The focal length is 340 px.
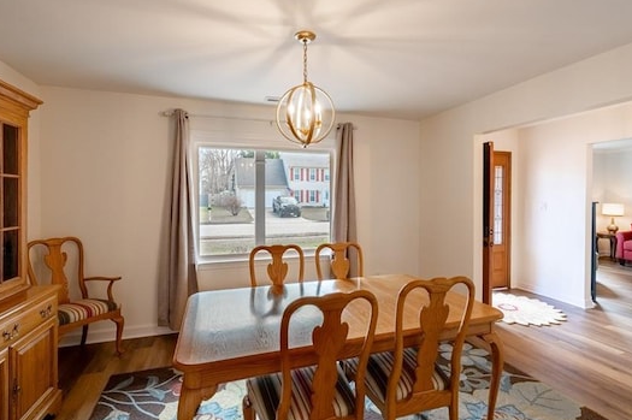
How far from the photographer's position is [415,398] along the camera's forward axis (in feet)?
5.63

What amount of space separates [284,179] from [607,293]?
16.4ft

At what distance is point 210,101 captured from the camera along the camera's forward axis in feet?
12.3

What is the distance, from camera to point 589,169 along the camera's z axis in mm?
4298

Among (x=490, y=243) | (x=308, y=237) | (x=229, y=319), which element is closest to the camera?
(x=229, y=319)

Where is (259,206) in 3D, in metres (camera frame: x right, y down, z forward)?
(-0.66, -0.05, 4.09)

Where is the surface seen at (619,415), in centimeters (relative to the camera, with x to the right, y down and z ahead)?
(197, 134, 215)

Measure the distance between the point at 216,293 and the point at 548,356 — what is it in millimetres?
2918

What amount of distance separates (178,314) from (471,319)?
2808mm

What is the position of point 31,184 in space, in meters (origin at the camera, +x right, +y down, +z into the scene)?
(-2.53, -0.23, 3.17)

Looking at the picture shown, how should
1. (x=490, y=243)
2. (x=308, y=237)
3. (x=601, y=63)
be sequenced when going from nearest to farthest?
(x=601, y=63), (x=490, y=243), (x=308, y=237)

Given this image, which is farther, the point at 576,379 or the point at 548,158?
the point at 548,158

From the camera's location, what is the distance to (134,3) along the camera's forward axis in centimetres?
185

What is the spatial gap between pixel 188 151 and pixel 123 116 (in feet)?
2.27

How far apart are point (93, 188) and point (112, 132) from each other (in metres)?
0.58

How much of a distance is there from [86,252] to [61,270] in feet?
0.88

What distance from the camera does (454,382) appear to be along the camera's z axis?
5.78ft

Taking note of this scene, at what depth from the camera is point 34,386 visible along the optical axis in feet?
6.89

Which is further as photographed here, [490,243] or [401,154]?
[401,154]

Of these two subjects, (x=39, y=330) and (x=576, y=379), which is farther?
(x=576, y=379)

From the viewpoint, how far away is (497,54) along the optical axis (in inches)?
95.3

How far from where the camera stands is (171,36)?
88.1 inches

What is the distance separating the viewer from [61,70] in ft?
9.38
